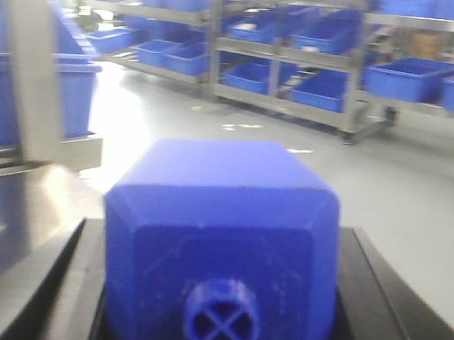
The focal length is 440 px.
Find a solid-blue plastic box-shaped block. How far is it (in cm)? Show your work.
Position in the image: (222, 230)
Endpoints: (106, 264), (335, 267)
Size in the image = √((335 − 106)² + (267 − 264)²) = 229 px
Real size ≈ 4.2 cm
Distance = focal length × real size / size in the image = 440 × 4.2 / 229 = 8.1 cm
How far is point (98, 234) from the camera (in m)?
0.107
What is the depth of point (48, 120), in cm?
76.1
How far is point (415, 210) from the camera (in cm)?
232.8
